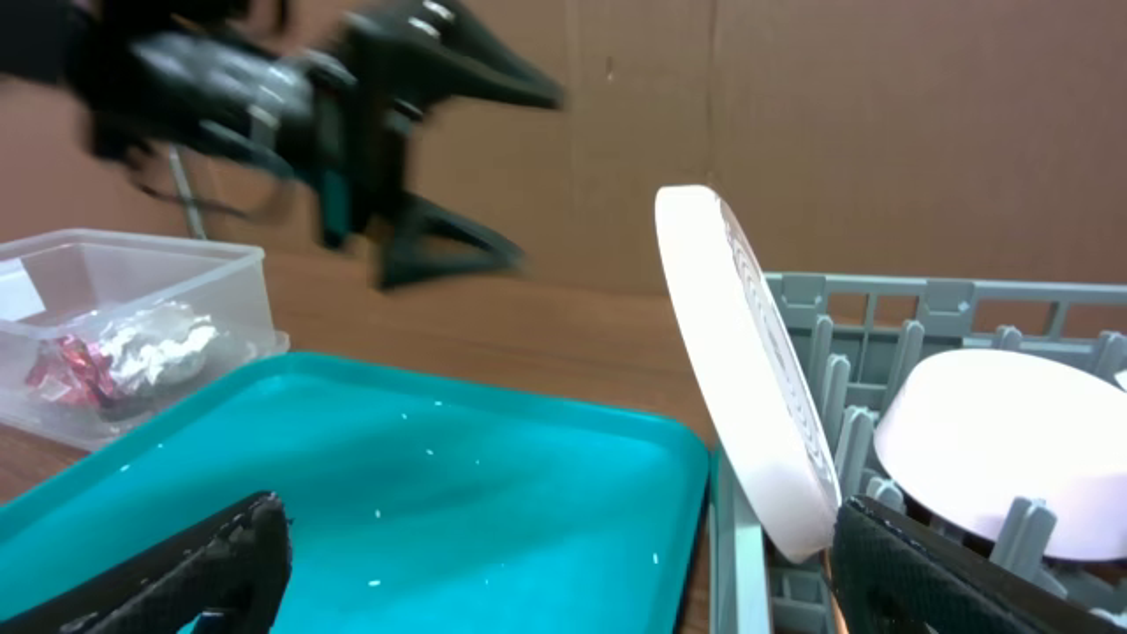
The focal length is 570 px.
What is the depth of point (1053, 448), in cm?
24.8
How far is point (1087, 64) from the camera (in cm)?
43.5
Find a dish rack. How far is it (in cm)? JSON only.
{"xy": [870, 346], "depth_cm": 41.4}
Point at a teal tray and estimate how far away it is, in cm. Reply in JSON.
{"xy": [495, 504], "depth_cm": 35.8}
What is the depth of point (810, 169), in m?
0.538
